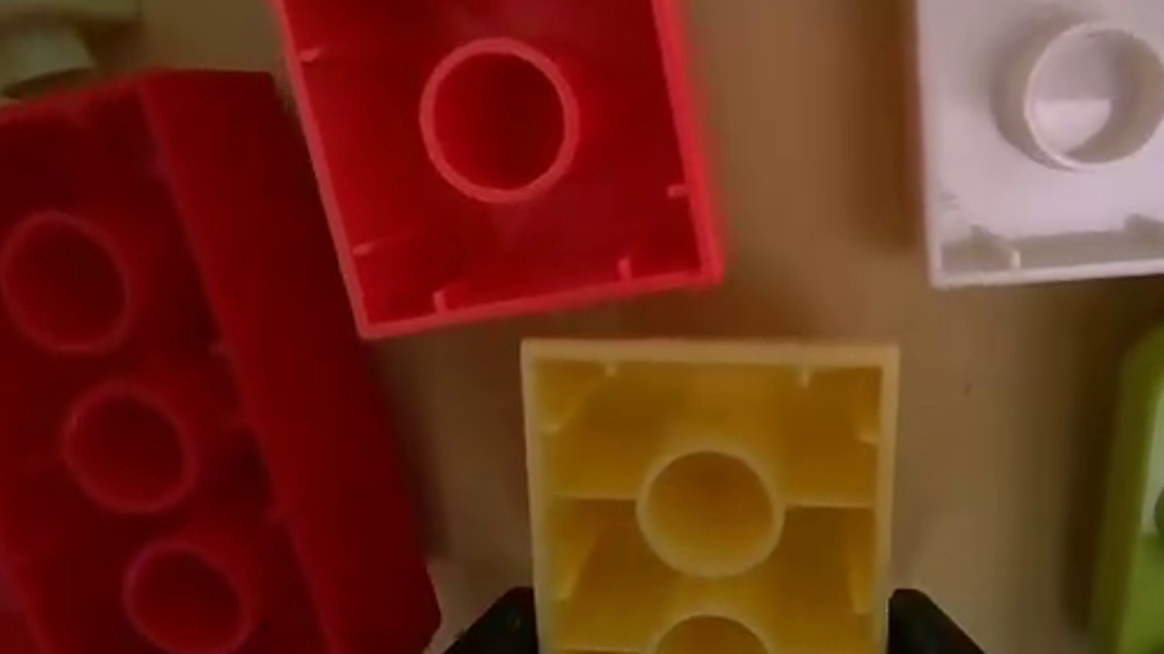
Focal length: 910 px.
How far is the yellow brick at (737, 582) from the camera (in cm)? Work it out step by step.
Actual size ≈ 3.2 cm
Edge pixels: (534, 574), (887, 588)
Size in the image = √((887 − 534)² + (588 − 574)²) = 353 px
Distance from the camera = focal length × actual size ÷ size in the image = 910 × 3.2 ÷ 353 = 8.2 cm
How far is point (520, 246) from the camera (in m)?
0.088
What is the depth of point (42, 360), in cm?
8.7
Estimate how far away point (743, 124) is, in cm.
9.4
